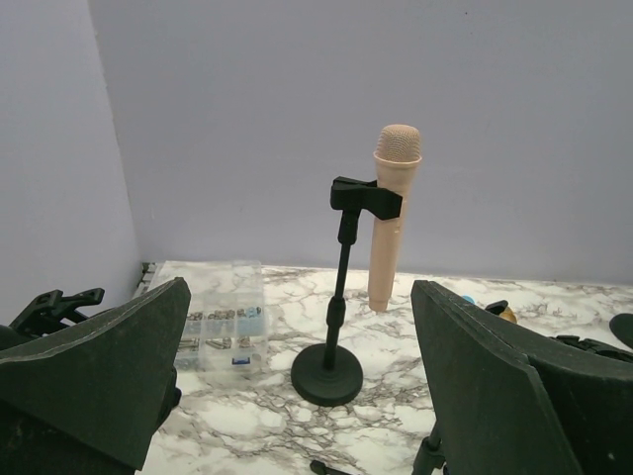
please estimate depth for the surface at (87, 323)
10.2 centimetres.
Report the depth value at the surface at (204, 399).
53.7 centimetres.
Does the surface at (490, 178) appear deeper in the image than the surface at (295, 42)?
Yes.
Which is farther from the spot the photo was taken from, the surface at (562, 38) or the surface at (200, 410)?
The surface at (562, 38).
